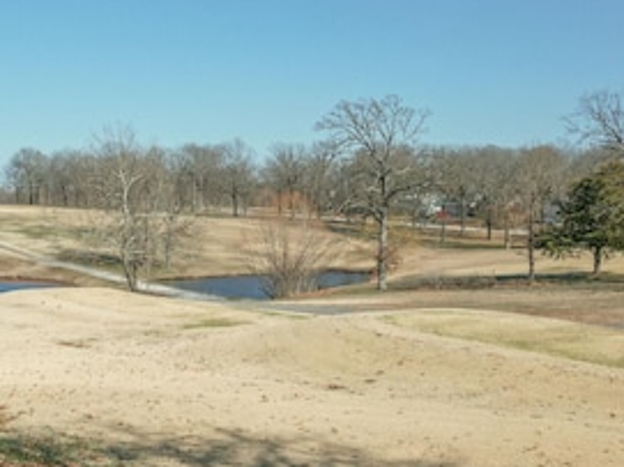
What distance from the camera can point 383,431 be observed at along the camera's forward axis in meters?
12.4

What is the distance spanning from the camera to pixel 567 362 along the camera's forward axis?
18.0 meters

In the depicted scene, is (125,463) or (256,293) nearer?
(125,463)

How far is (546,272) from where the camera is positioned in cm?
5399

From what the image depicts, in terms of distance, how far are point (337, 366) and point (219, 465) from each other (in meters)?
8.89

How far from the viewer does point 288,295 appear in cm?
4464

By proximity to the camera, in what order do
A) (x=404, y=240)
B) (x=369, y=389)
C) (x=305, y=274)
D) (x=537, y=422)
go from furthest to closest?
(x=404, y=240) > (x=305, y=274) > (x=369, y=389) > (x=537, y=422)

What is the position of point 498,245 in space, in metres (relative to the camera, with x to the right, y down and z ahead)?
(16.72, 1.16, 81.62)

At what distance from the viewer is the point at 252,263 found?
61154 millimetres

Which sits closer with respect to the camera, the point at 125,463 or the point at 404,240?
the point at 125,463

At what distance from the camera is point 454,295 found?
127 ft

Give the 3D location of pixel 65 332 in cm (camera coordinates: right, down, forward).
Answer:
(-721, 292, 2369)

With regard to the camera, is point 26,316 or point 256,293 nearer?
point 26,316

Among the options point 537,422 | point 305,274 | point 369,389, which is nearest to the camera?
point 537,422

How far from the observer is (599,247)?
4922 cm

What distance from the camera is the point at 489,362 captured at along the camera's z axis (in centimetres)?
1804

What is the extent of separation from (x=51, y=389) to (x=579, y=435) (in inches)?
339

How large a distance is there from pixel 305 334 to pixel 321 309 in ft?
40.8

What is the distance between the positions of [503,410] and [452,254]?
59.1 metres

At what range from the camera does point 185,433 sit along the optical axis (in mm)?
11534

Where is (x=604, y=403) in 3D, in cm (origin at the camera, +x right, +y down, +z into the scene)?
(483, 290, 1519)

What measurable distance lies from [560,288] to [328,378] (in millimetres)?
24598

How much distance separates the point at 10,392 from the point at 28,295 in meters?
17.4
